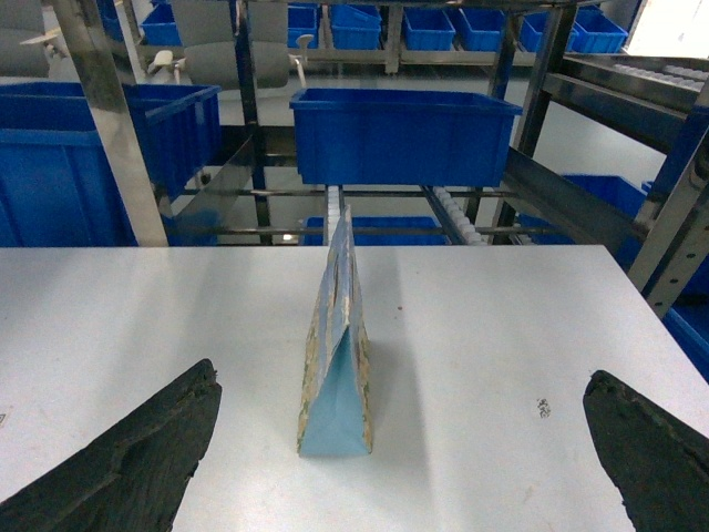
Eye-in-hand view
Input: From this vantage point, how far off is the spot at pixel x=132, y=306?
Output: About 0.458 m.
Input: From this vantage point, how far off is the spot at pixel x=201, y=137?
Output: About 0.962 m.
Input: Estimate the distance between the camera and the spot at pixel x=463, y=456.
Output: About 0.339 m.
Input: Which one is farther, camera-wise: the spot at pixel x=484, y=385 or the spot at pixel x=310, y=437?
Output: The spot at pixel x=484, y=385.
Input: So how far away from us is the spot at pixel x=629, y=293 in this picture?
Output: About 0.502 m.
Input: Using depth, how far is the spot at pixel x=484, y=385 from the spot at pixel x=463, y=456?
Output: About 0.074 m.
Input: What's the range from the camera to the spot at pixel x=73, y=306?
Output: About 0.455 m.
